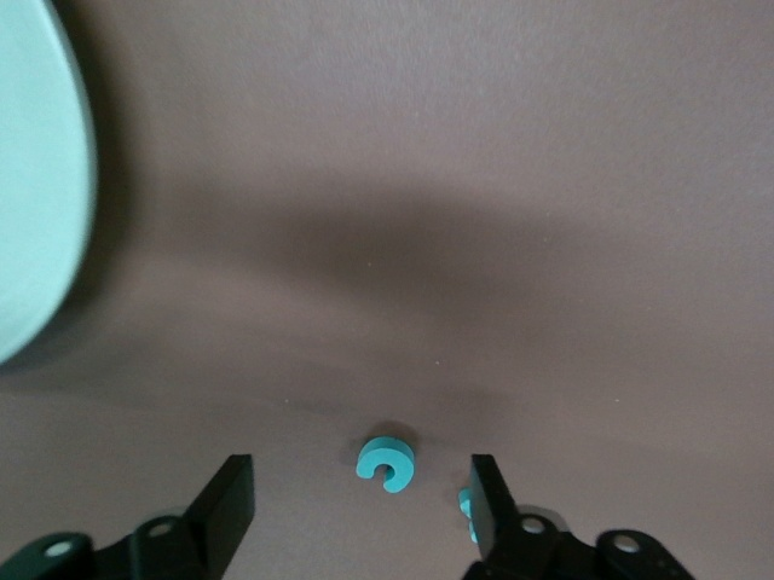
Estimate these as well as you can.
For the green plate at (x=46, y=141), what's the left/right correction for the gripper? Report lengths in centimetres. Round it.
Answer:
11 left
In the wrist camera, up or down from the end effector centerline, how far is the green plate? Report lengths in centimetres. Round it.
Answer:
11 up
